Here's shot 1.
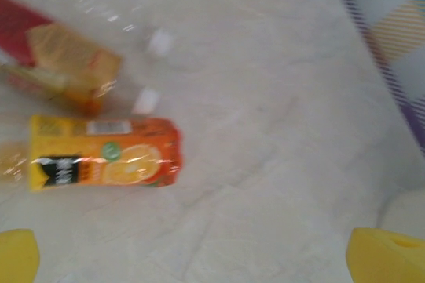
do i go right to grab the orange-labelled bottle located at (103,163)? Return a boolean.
false
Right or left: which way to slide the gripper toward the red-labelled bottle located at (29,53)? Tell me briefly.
The answer is left.
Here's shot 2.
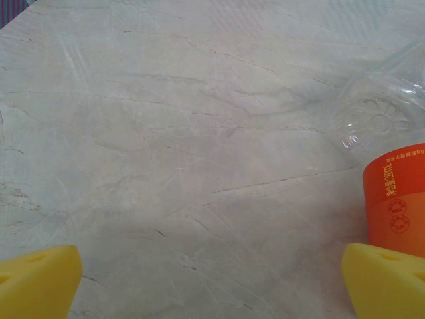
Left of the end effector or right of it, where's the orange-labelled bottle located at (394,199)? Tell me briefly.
Right, judging by the image.
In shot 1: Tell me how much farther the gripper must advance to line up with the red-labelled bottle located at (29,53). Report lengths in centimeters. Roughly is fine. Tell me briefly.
Roughly 18 centimeters.
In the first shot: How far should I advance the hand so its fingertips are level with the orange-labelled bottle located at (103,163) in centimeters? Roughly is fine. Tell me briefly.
Something like 14 centimeters.
